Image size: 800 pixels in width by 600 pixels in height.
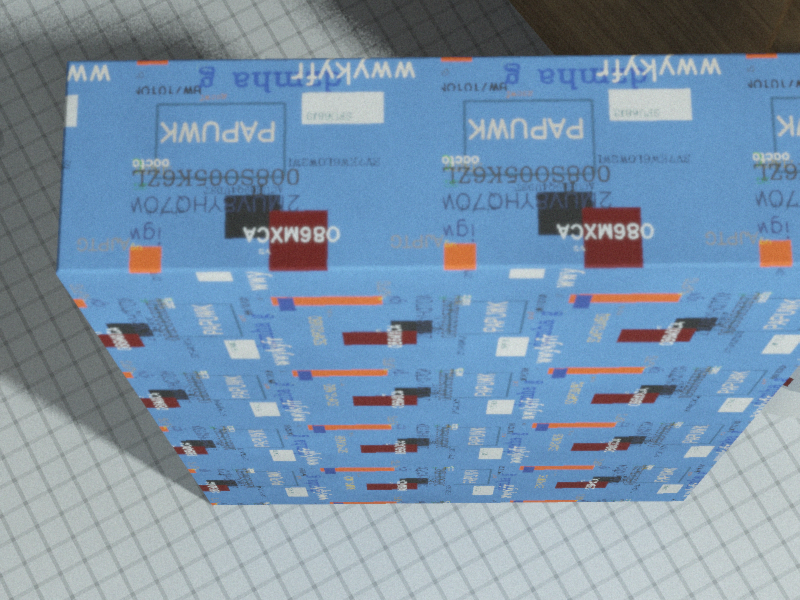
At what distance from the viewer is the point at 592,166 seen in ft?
1.29

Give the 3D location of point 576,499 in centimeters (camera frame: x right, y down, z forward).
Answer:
(6.9, 7.8, 67.7)

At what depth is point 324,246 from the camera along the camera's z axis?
39.0 cm

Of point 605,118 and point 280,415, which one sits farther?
point 280,415

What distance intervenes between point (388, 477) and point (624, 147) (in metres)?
0.26

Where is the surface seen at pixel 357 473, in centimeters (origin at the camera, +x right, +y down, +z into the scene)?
(-1.5, 6.2, 62.2)

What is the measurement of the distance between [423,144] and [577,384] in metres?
0.12

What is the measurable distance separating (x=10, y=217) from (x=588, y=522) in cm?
26.7

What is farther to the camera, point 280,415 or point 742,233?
point 280,415

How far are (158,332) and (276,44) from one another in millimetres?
325

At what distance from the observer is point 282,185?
1.292 ft

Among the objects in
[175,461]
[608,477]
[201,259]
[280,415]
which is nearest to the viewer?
[201,259]

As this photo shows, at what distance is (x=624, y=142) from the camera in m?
0.40

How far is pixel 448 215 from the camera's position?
0.39m

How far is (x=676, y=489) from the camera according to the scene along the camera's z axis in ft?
2.16

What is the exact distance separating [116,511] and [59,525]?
2.3 cm

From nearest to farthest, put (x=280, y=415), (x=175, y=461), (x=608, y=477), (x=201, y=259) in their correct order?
(x=201, y=259)
(x=280, y=415)
(x=608, y=477)
(x=175, y=461)

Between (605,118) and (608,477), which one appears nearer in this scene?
(605,118)

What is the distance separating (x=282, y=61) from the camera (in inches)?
15.84

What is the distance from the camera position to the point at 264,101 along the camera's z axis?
0.40 m

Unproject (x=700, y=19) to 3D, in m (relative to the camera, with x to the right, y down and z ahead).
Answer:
(0.102, -0.095, 0.589)

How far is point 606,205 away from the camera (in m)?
0.39

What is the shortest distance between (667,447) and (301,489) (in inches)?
5.77
